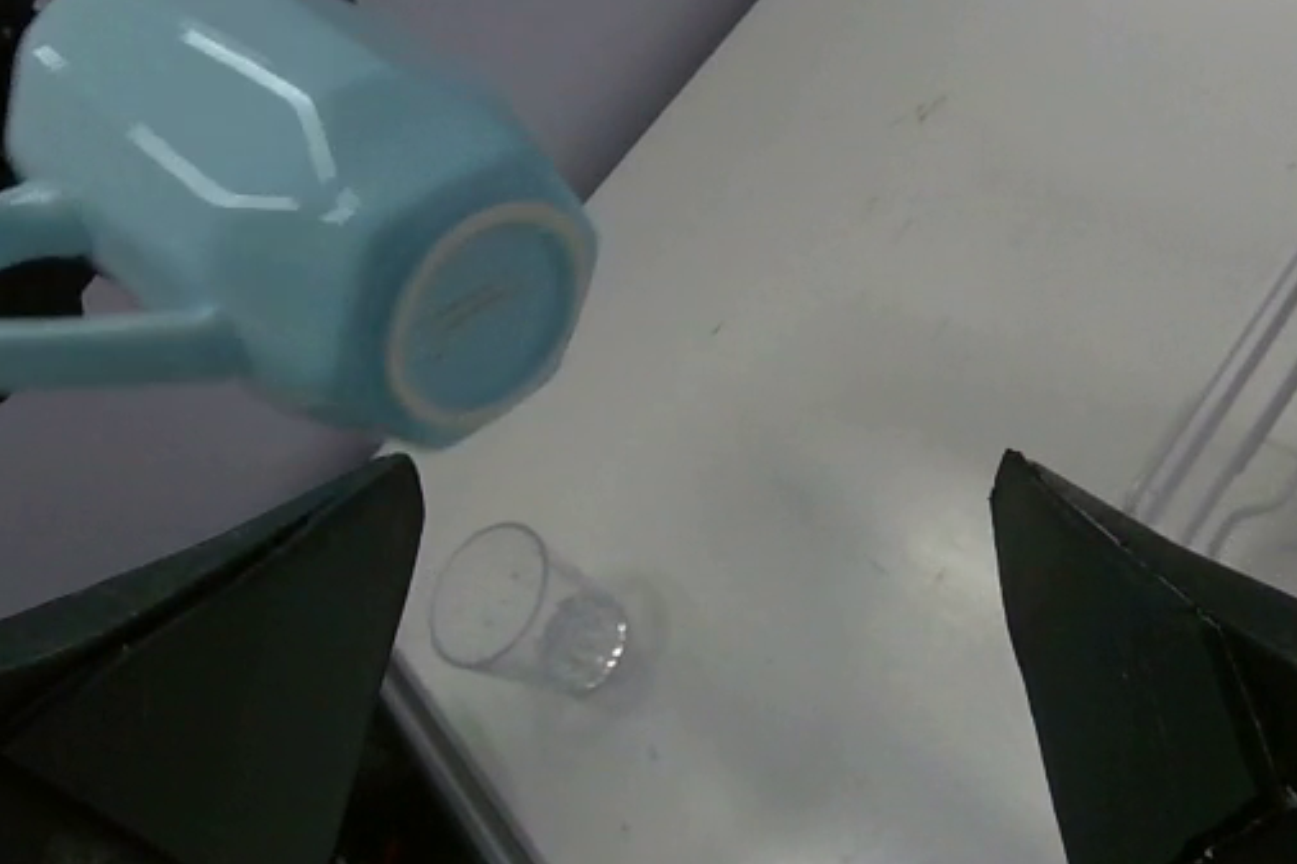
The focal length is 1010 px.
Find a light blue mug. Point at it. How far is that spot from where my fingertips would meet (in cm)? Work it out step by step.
Where the fingertips would meet: pixel (702, 482), depth: about 14.9 cm
Light blue mug: pixel (326, 221), depth: about 16.9 cm
Forward = object depth - fingertip depth = 16.9 - 14.9 = 2.0 cm
Right of the fingertips: about -6.4 cm
Down from the fingertips: about -4.1 cm
Straight-line distance = sqrt(forward^2 + right^2 + down^2) = sqrt(2.0^2 + (-6.4)^2 + (-4.1)^2) = 7.9 cm
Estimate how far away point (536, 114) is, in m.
0.85
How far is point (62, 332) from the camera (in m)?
0.18
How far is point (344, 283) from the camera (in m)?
0.17
